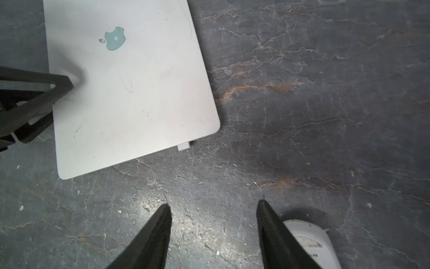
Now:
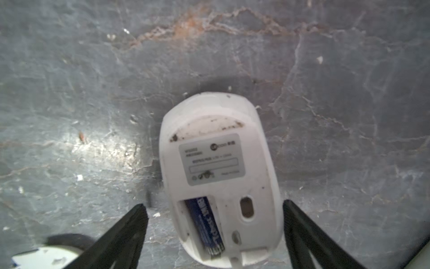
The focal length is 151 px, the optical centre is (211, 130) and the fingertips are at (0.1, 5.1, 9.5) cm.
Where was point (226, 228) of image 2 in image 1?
out of view
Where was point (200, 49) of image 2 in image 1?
[289, 193]
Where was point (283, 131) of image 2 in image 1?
[351, 251]
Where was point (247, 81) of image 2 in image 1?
[318, 212]
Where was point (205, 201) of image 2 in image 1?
out of view
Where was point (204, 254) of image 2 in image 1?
out of view
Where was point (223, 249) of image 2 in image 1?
out of view
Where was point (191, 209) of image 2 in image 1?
out of view
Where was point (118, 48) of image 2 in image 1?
[250, 189]
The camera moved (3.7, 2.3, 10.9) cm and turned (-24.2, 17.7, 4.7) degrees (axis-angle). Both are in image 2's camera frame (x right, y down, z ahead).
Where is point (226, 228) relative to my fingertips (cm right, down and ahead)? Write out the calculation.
In image 1: out of view, so can't triangulate
Estimated depth ≈ 7.7 cm
Right of the camera ≈ 0.8 cm
Down from the camera ≈ 4.7 cm
From the fingertips = (right, down, depth) − fingertips = (0.8, 4.7, 7.7) − (0.1, 5.1, 9.5) = (0.7, -0.4, -1.8) cm
Would the fingertips close on that exact spot? maybe
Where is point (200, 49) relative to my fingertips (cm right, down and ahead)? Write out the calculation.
In image 1: (289, 193)
Lens distortion: small, but non-square pixels can throw off triangulation
Estimated depth ≈ 8.1 cm
Right of the camera ≈ -0.6 cm
Down from the camera ≈ -4.0 cm
From the fingertips = (right, down, depth) − fingertips = (-0.6, -4.0, 8.1) − (0.1, 5.1, 9.5) = (-0.7, -9.1, -1.4) cm
Would the fingertips close on that exact spot? no
